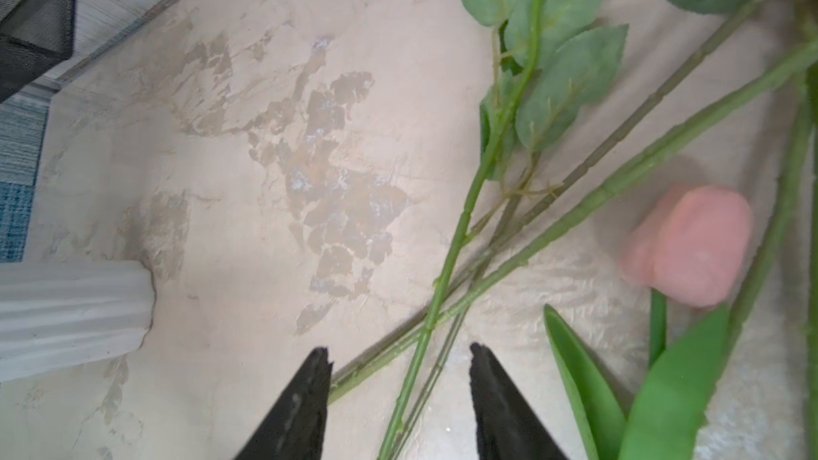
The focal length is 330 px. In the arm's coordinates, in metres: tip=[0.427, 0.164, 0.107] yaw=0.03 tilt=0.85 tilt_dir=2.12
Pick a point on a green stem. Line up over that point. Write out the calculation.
Green stem: at (659, 334)
Spot straight below the gripper: (481, 326)
Error right in the picture: about 0.072 m
Error up in the picture: about 0.003 m
Picture right, in the arm's axes = (cos(yaw), sin(yaw)) = (cos(0.03), sin(0.03)) = (1.000, 0.030)
Picture up, in the arm's axes = (-sin(yaw), cos(yaw)) = (-0.030, 1.000)
Move = error right * picture right + error up * picture up = 0.072 * (1.000, 0.030) + 0.003 * (-0.030, 1.000) = (0.072, 0.005) m
Target = tip + move = (0.427, 0.164) + (0.072, 0.005) = (0.499, 0.169) m
Distance to move = sqrt(0.072^2 + 0.005^2) = 0.072 m
Already lined up (within 0.02 m)? 0.072 >= 0.02, so no
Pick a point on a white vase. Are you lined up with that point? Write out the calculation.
White vase: at (24, 319)
Spot straight below the gripper: (481, 326)
Error right in the picture: about -0.307 m
Error up in the picture: about -0.005 m, ignoring height (the point only appears above the landing spot because of the viewpoint)
Picture right, in the arm's axes = (cos(yaw), sin(yaw)) = (cos(0.03), sin(0.03)) = (1.000, 0.030)
Picture up, in the arm's axes = (-sin(yaw), cos(yaw)) = (-0.030, 1.000)
Move = error right * picture right + error up * picture up = -0.307 * (1.000, 0.030) + (-0.005) * (-0.030, 1.000) = (-0.307, -0.014) m
Target = tip + move = (0.427, 0.164) + (-0.307, -0.014) = (0.120, 0.150) m
Distance to move = sqrt((-0.307)^2 + (-0.014)^2) = 0.307 m
Lined up (within 0.02 m)? 0.307 >= 0.02, so no
